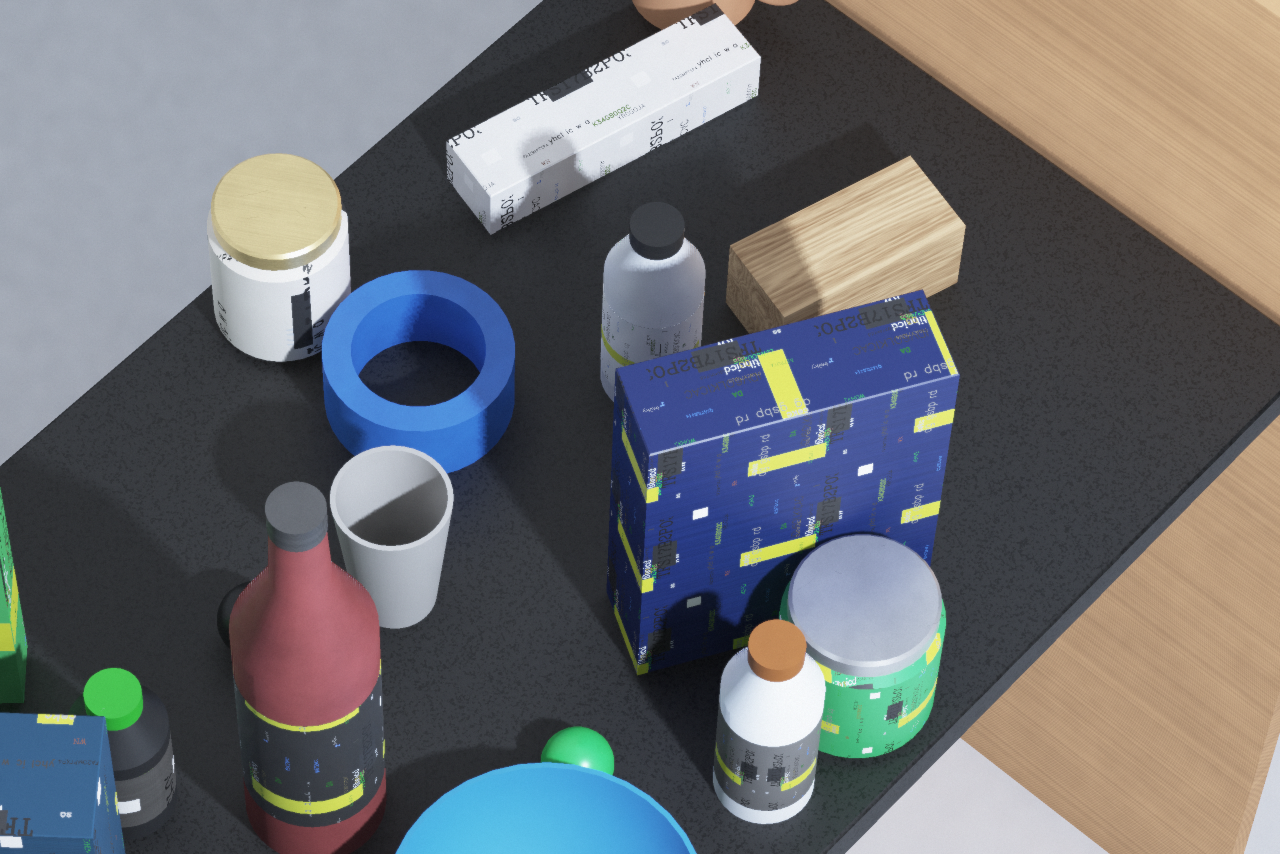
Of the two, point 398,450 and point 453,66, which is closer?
point 398,450

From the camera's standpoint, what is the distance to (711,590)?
8.172ft

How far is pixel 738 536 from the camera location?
2.451 metres

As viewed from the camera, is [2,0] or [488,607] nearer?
[488,607]

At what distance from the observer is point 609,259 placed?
2.561 m

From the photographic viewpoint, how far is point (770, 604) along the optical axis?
252.5 cm

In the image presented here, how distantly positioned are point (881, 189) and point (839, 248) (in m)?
0.049

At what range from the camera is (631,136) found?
2.709 metres

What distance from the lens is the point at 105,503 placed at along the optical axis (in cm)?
259.5

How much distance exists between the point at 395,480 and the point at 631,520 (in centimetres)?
15.1

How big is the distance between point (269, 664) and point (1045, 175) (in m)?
0.653

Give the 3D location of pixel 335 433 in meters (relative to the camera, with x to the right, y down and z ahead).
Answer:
(-0.173, 0.004, 2.622)

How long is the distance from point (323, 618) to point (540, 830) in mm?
230

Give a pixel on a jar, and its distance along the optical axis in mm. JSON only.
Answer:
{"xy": [869, 639], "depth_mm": 2443}

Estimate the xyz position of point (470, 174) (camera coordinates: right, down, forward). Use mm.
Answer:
(-98, -146, 2680)

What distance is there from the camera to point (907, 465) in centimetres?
244.6

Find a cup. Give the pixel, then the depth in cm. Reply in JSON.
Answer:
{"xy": [394, 528], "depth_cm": 255.6}

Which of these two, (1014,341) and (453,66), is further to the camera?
(453,66)

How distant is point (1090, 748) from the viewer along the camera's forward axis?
3325mm
